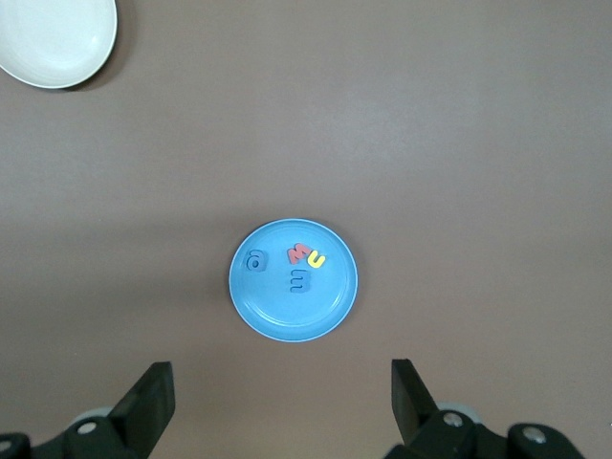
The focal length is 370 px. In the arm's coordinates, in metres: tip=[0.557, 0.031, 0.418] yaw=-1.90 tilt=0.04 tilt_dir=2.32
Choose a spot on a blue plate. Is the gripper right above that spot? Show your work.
Blue plate: pixel (276, 311)
Spot straight below the gripper: (303, 229)
Gap right in the picture ~ -0.045 m
Gap up in the picture ~ -0.133 m
Picture right, in the arm's axes = (cos(yaw), sin(yaw)) = (cos(-1.90), sin(-1.90)) = (-0.323, -0.946)
Picture up, in the arm's axes = (-sin(yaw), cos(yaw)) = (0.946, -0.323)
Move = gap right * picture right + gap up * picture up = -0.045 * (-0.323, -0.946) + (-0.133) * (0.946, -0.323) = (-0.111, 0.086) m
Goal = tip + move = (0.557, 0.031) + (-0.111, 0.086) = (0.446, 0.117) m
Distance to move = sqrt((-0.111)**2 + 0.086**2) = 0.140 m
Lined up (within 0.02 m)? 0.140 >= 0.02, so no
